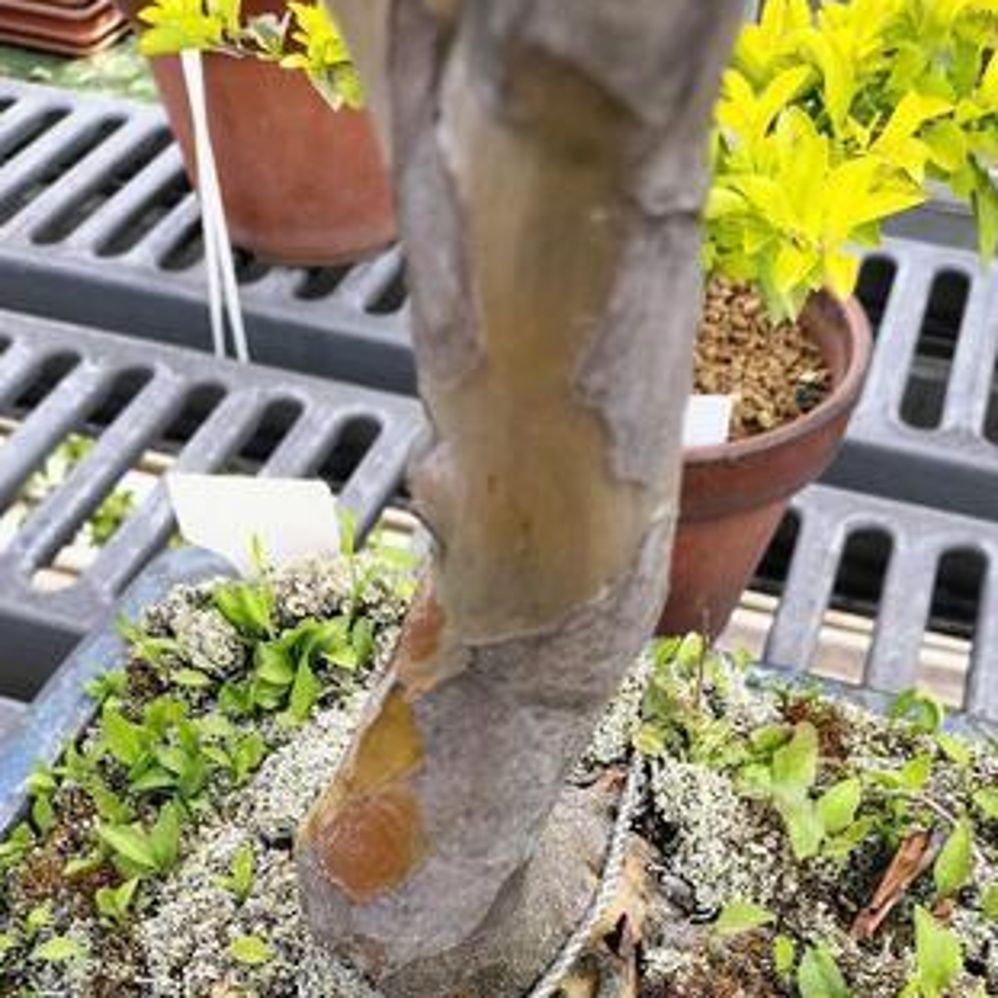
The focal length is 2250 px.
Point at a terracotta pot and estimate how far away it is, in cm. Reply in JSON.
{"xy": [758, 479], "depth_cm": 77.0}
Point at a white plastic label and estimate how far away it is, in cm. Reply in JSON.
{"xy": [255, 518], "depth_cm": 80.6}
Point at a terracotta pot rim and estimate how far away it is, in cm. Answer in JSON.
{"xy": [819, 409], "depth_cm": 77.4}
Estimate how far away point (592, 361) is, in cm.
48.6
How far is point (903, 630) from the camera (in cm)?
88.7
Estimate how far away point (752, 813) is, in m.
0.74
